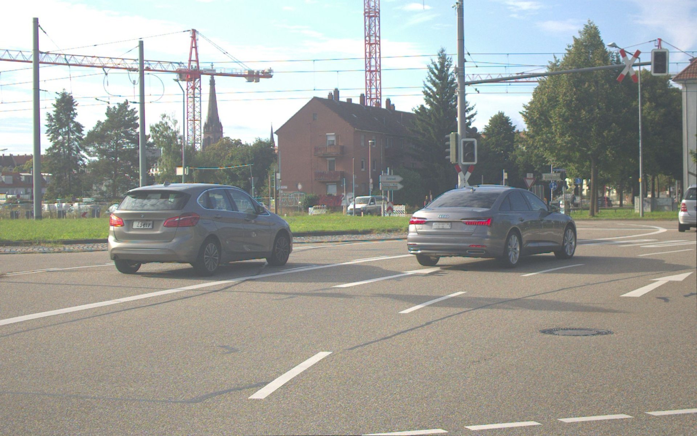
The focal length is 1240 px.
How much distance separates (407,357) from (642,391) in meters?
2.45

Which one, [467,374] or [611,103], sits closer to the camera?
[467,374]

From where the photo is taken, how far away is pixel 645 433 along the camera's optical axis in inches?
309

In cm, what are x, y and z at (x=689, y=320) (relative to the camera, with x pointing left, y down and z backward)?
(-397, 122, -1435)

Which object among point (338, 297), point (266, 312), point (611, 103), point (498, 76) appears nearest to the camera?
point (266, 312)

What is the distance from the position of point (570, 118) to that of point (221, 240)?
2265 inches

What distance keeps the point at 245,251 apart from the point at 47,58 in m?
32.8

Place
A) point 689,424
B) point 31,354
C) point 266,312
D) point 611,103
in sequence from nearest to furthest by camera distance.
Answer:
point 689,424, point 31,354, point 266,312, point 611,103

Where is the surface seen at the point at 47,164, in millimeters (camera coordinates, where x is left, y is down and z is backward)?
(12485, -2024, -52047)

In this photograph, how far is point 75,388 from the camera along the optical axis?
938cm

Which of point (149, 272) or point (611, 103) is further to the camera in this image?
point (611, 103)

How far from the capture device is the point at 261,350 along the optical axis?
11.7m

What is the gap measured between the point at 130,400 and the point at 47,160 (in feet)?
146

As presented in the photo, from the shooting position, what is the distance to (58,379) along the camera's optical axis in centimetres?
984

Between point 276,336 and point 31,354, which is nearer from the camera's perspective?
point 31,354

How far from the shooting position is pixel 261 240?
2241cm

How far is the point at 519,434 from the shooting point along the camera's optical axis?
307 inches

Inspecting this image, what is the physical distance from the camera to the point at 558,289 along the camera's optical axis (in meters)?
18.2

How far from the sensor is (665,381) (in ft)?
32.6

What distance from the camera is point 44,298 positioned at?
16620 millimetres

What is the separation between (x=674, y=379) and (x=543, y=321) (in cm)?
426

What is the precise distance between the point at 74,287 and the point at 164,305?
108 inches

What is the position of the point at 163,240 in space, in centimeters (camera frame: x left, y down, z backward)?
(296, 43, -2018)
